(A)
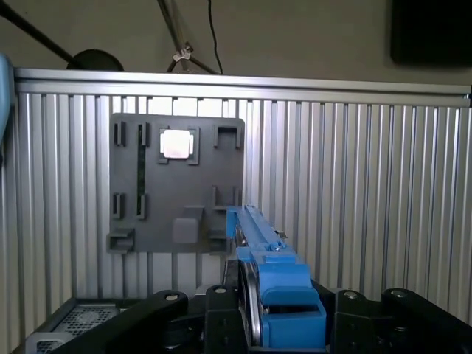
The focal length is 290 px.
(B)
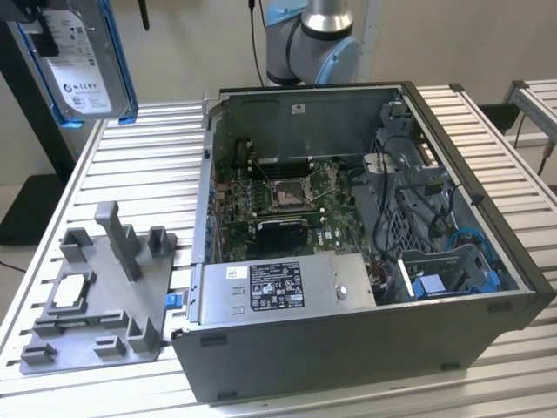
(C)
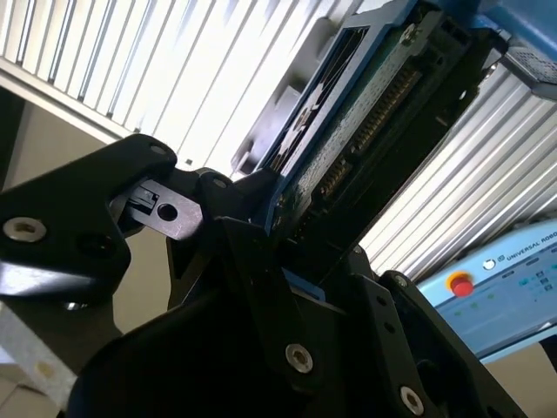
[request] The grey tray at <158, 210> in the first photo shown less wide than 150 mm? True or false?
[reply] False
